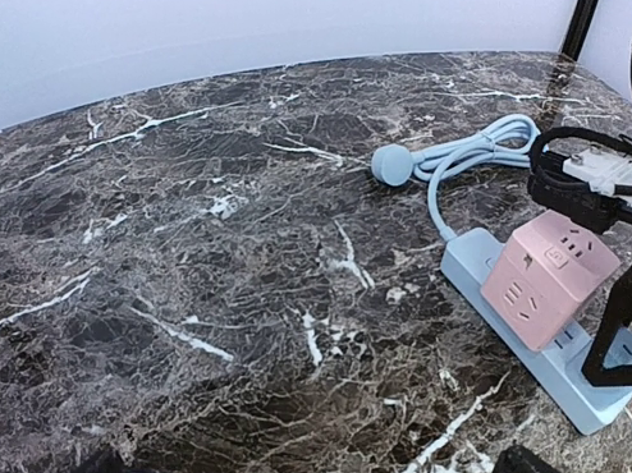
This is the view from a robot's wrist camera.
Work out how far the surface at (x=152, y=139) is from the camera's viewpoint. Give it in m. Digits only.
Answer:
0.426
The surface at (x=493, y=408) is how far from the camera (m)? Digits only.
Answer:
0.253
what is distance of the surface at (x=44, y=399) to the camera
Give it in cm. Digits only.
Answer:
23.5
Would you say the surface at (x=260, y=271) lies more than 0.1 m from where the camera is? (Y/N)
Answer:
Y
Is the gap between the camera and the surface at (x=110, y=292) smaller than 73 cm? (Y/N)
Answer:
Y
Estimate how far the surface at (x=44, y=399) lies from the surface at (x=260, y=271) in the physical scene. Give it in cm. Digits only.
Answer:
17.9
